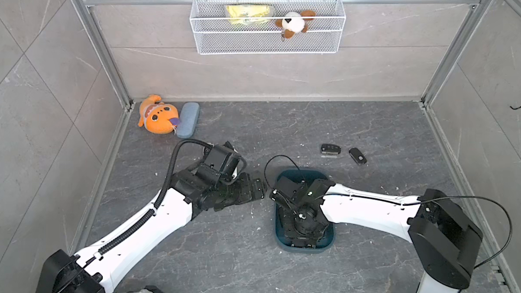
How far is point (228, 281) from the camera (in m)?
0.82
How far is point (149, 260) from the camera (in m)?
0.85
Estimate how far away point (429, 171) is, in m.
1.03
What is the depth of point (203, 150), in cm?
107.3
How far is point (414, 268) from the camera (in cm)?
83.9
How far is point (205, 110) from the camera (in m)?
1.21
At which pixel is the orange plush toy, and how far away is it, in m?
(156, 116), 1.070 m
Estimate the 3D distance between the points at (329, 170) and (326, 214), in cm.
43.2
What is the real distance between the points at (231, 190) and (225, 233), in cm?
27.1
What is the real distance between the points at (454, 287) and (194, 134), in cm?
86.3
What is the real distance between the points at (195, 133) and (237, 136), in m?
0.15
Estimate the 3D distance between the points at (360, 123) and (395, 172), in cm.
22.4
